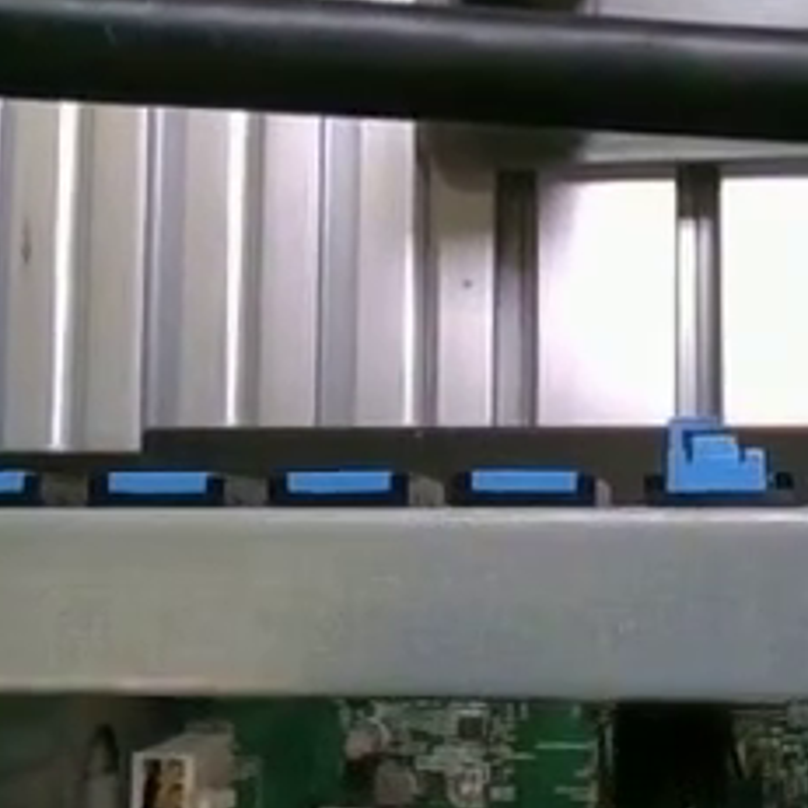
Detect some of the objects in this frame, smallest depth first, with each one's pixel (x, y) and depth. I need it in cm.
1. blue plastic clip: [477, 487], 14.3 cm
2. blue plastic clip: [120, 484], 14.7 cm
3. light blue plastic object: [701, 456], 15.5 cm

